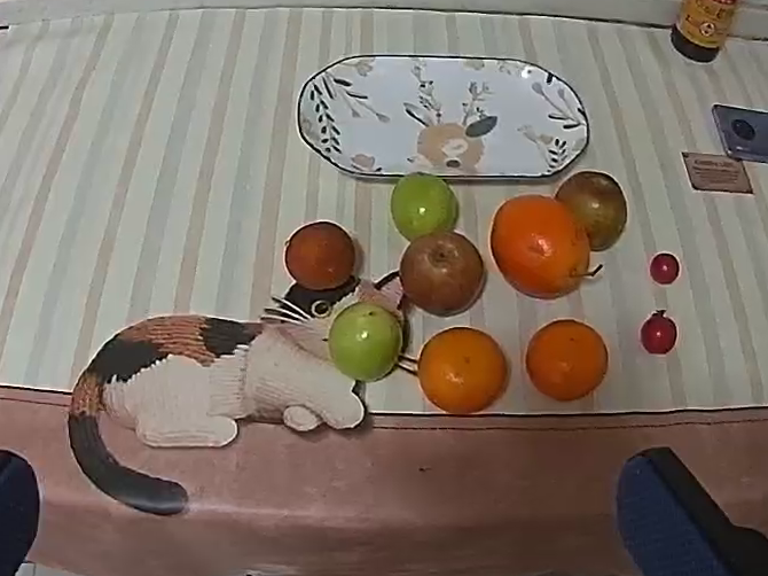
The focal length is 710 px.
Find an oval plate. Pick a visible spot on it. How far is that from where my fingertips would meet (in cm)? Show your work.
Where the fingertips would meet: at (324, 430), depth ≈ 13.1 cm
Oval plate: at (375, 116), depth ≈ 67.4 cm
Forward = object depth - fingertip depth = 67.4 - 13.1 = 54.3 cm
Right of the fingertips ≈ 4.8 cm
Down from the fingertips ≈ -16.1 cm
Total distance = sqrt(forward^2 + right^2 + down^2) = sqrt(54.3^2 + 4.8^2 + (-16.1)^2) = 56.8 cm
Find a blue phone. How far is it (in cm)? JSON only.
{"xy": [751, 132], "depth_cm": 65.9}
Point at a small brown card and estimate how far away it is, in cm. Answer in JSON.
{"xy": [712, 173], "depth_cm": 63.6}
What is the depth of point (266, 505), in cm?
47.9
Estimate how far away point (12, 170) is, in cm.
66.0
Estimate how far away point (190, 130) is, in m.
0.68
